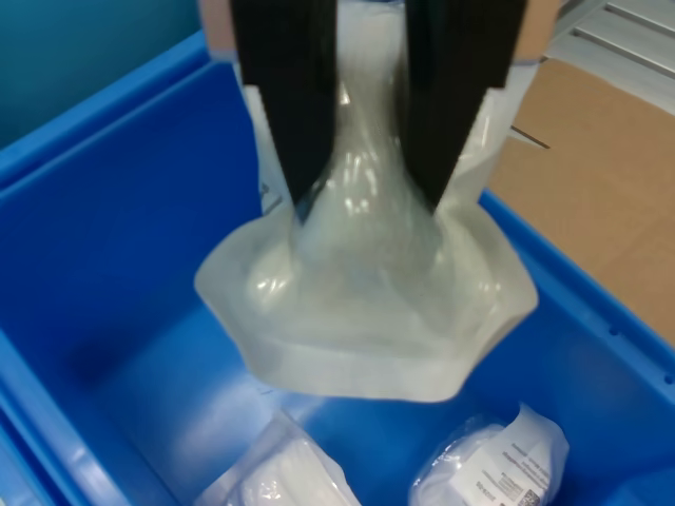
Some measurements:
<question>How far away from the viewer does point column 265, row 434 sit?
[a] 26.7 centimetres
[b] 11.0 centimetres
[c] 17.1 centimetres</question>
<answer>[a] 26.7 centimetres</answer>
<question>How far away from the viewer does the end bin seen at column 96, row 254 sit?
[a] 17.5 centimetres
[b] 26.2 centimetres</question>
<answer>[b] 26.2 centimetres</answer>
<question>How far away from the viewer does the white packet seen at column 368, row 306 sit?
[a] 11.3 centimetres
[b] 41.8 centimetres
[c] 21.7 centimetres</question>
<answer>[a] 11.3 centimetres</answer>
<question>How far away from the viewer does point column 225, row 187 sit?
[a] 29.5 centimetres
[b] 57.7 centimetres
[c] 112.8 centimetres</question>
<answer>[a] 29.5 centimetres</answer>
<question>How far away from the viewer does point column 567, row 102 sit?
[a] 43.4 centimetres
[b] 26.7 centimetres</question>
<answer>[a] 43.4 centimetres</answer>
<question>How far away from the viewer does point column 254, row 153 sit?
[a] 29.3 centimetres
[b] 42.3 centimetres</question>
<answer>[a] 29.3 centimetres</answer>
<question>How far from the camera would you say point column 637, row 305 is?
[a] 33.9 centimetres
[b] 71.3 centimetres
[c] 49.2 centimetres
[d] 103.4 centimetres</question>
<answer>[a] 33.9 centimetres</answer>
